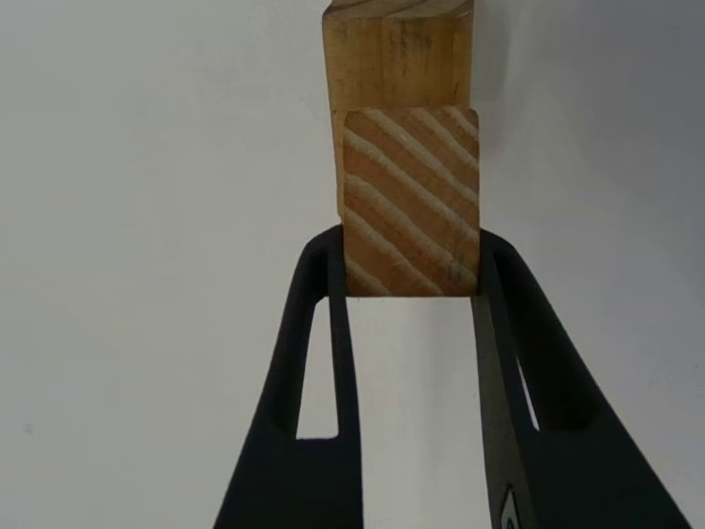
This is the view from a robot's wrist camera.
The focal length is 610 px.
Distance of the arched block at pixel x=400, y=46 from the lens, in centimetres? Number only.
10.2
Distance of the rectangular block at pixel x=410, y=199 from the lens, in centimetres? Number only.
10.4
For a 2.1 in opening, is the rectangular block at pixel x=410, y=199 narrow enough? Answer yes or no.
Yes.
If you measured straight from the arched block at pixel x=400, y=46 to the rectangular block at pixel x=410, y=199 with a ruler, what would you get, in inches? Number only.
1.0
